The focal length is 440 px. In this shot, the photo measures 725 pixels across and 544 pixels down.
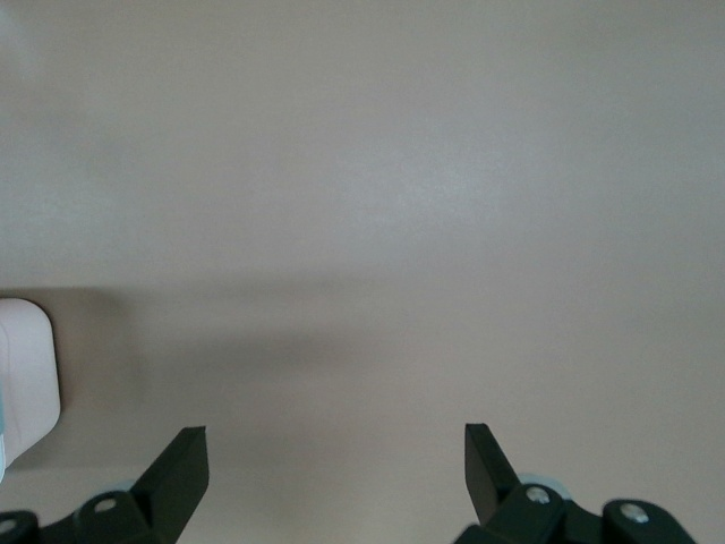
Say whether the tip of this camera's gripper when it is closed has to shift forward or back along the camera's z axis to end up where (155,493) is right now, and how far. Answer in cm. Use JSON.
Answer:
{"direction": "back", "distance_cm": 4.9}

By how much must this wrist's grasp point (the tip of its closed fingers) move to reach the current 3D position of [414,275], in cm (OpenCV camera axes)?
(7.7, -5.7, 42.8)

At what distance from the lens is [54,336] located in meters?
0.597

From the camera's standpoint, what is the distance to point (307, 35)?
559 mm

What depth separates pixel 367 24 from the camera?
55.7 centimetres

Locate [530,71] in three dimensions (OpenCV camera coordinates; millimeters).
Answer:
(215, -262, 564)

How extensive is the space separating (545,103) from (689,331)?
371 millimetres

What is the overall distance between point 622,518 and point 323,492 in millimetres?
601

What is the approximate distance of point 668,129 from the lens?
0.571 m

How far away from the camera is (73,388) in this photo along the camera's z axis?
0.605 m

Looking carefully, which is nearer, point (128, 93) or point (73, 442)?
point (128, 93)

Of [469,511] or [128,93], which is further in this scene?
[469,511]

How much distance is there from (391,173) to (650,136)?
0.346m

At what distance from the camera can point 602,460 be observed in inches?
24.40

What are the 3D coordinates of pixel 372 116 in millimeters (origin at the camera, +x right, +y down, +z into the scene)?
(9, -205, 570)

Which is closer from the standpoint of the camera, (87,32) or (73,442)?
(87,32)

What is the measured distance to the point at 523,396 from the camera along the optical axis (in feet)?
2.000

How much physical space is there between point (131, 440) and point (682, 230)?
2.666 feet

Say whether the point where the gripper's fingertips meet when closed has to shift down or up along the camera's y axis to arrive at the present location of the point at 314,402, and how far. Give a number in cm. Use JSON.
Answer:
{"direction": "down", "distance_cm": 12.0}

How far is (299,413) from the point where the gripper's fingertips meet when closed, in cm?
47.4

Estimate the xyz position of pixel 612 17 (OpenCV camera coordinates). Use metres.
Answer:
(0.317, -0.329, 0.557)

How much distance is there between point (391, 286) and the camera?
1.946 ft

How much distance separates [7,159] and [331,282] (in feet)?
1.500

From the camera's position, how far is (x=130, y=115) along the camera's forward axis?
1.864 feet

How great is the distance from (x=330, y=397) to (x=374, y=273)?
0.601 ft
